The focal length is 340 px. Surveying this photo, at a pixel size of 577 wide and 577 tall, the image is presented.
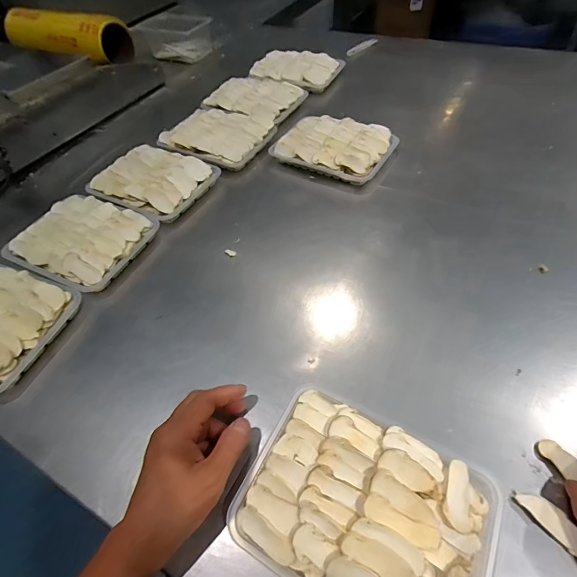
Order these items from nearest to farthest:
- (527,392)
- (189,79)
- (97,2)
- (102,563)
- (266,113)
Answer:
1. (102,563)
2. (527,392)
3. (266,113)
4. (189,79)
5. (97,2)

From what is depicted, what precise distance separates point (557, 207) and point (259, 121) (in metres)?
0.484

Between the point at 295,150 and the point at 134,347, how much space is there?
379 mm

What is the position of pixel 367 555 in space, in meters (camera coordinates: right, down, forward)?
(0.055, 0.185, 0.231)

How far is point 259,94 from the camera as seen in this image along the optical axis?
65.6 centimetres

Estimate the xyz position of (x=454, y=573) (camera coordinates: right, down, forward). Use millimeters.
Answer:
(115, 196, 229)

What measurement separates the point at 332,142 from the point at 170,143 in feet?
0.917

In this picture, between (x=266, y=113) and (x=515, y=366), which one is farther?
(x=266, y=113)

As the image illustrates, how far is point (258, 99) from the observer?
0.648 metres

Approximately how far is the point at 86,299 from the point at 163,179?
203 millimetres

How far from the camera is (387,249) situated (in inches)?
21.22

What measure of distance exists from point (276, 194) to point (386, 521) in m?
0.426

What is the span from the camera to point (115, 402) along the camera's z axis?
339 mm

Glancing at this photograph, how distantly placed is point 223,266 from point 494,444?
51.2cm

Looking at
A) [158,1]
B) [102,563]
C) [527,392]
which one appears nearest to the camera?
[102,563]

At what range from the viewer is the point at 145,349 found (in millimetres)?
368

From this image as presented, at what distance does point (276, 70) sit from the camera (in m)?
0.720

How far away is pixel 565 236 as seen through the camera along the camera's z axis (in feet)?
1.528

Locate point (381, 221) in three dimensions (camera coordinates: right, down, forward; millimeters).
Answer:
(145, -105, 522)

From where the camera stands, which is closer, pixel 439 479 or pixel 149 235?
pixel 439 479

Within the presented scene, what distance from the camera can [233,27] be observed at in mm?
1688

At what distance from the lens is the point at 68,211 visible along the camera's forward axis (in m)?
0.496

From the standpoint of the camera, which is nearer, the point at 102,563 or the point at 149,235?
the point at 102,563
